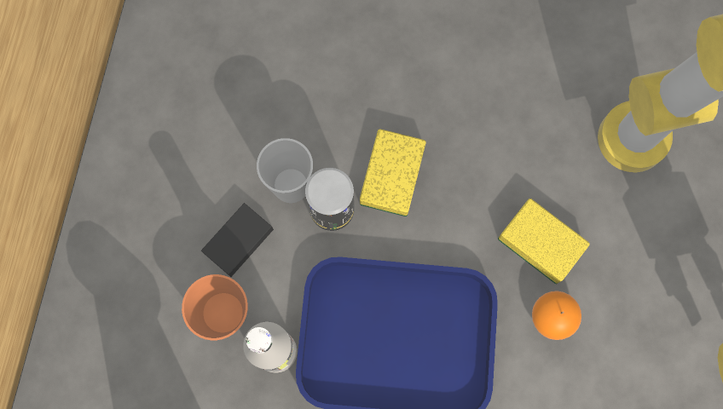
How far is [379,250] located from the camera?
4.373 feet

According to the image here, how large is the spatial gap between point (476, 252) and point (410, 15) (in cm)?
38.6

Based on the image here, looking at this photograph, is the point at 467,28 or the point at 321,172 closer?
the point at 321,172

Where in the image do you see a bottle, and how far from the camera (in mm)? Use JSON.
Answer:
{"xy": [269, 347], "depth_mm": 1082}

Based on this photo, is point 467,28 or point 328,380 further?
point 467,28

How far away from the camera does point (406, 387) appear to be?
128.7 cm

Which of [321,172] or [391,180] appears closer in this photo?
[321,172]

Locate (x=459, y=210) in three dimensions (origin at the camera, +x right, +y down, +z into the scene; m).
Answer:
(0.145, 0.010, 1.346)

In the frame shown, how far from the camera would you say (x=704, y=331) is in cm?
130.7

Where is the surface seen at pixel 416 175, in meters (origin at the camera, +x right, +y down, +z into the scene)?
(0.080, -0.043, 1.325)

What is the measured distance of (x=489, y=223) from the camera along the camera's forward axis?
4.403 feet

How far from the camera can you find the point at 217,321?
1.31 m

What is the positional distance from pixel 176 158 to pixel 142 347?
283mm

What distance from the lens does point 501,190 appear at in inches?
53.27

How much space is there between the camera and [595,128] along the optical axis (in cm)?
137.4

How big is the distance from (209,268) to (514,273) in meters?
0.45

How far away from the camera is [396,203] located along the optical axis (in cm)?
131.5
